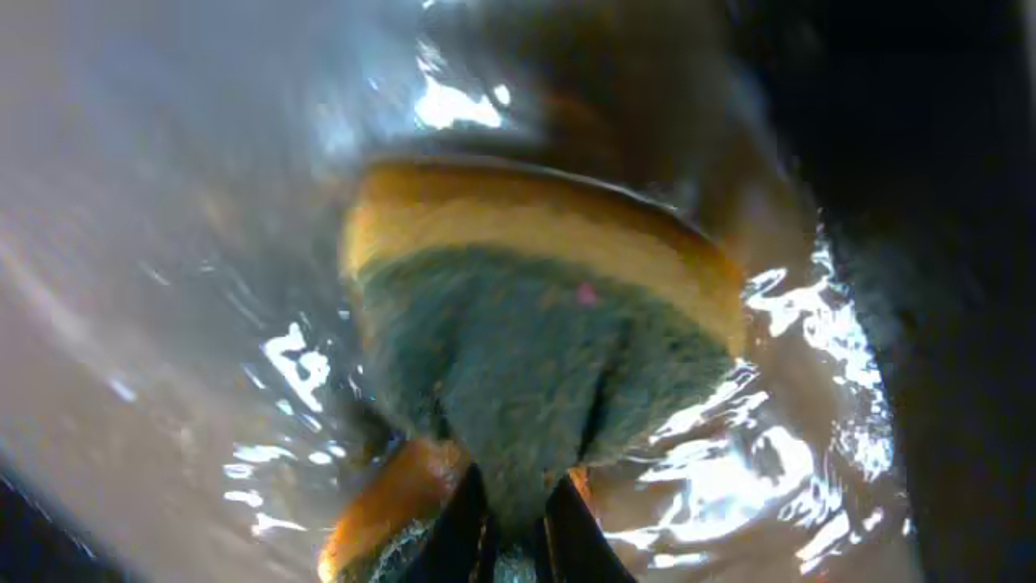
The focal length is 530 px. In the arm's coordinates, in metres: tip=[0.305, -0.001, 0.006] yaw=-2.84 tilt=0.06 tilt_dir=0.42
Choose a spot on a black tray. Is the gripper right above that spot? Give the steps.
Black tray: pixel (931, 243)
Spot straight below the gripper: (512, 482)
Gap right in the image ~ 0.065 m
Gap up in the image ~ 0.044 m
Image right, in the arm's axes = (cos(yaw), sin(yaw)) = (cos(-2.84), sin(-2.84)) = (-0.955, -0.297)
Image up, in the arm's axes = (-sin(yaw), cos(yaw)) = (0.297, -0.955)
Move = gap right * image right + gap up * image up = 0.065 * (-0.955, -0.297) + 0.044 * (0.297, -0.955) = (-0.049, -0.061) m
Goal = tip + move = (0.305, -0.001) + (-0.049, -0.061) = (0.256, -0.062) m
Distance to move = sqrt((-0.049)**2 + (-0.061)**2) = 0.078 m
Lined up (within 0.02 m)? 0.078 >= 0.02, so no
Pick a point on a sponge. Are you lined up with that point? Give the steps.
Sponge: pixel (534, 342)
Spot straight below the gripper: (512, 482)
Gap right in the image ~ 0.003 m
Gap up in the image ~ 0.027 m
Image right, in the arm's axes = (cos(yaw), sin(yaw)) = (cos(-2.84), sin(-2.84)) = (-0.955, -0.297)
Image up, in the arm's axes = (-sin(yaw), cos(yaw)) = (0.297, -0.955)
Move = gap right * image right + gap up * image up = 0.003 * (-0.955, -0.297) + 0.027 * (0.297, -0.955) = (0.005, -0.027) m
Goal = tip + move = (0.305, -0.001) + (0.005, -0.027) = (0.310, -0.028) m
Distance to move = sqrt(0.005**2 + (-0.027)**2) = 0.027 m
Lined up (within 0.02 m)? 0.027 >= 0.02, so no
